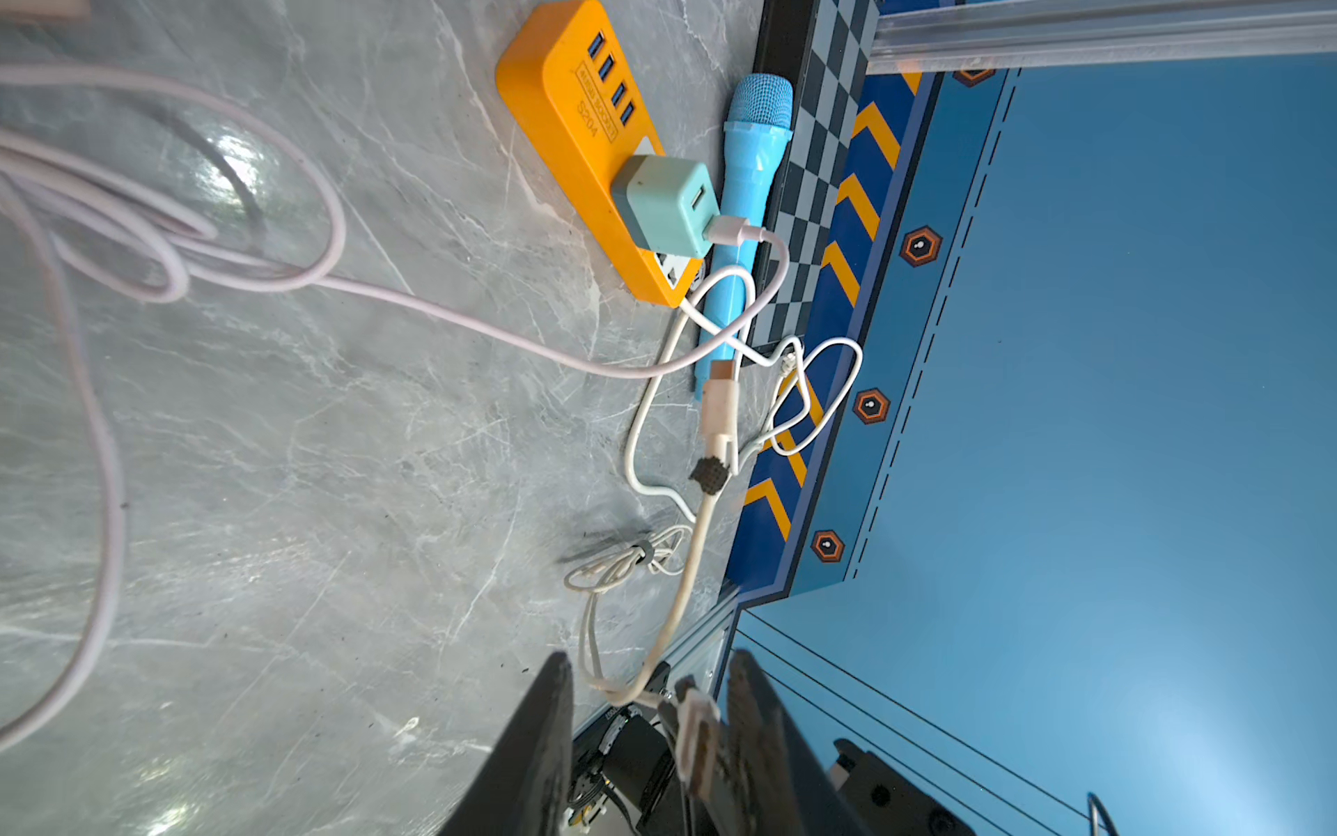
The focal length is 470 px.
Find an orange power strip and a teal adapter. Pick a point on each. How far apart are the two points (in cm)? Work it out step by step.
Orange power strip: at (573, 99), depth ≈ 20.5 cm
Teal adapter: at (666, 201), depth ≈ 21.9 cm
Difference across the image ≈ 5.4 cm
Depth difference = 21.9 − 20.5 = 1.4 cm
Distance = √(difference across the image² + depth difference²) = √(5.4² + 1.4²) = 5.6 cm
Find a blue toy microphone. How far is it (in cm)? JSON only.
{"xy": [759, 132], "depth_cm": 32.8}
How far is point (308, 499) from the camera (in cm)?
19.4
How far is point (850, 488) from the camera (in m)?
0.66
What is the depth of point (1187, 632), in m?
0.48
